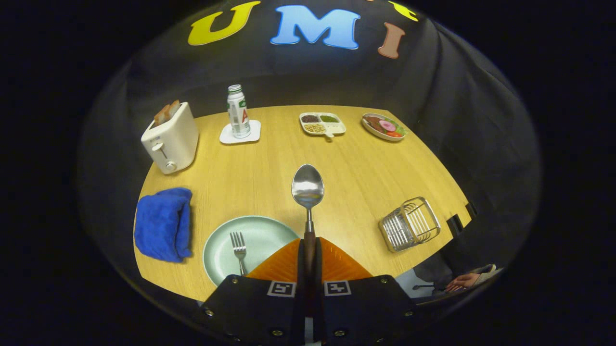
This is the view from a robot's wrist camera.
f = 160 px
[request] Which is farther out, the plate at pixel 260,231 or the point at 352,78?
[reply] The more distant is the point at 352,78.
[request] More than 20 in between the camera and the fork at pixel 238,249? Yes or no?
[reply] No
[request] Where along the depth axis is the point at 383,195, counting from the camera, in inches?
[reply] I'd estimate 14.7 in.
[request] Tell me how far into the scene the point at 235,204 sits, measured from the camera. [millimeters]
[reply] That's 306 mm.
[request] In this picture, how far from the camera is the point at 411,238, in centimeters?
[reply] About 23.8 cm.
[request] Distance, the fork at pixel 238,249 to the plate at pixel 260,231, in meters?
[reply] They're about 0.059 m apart.
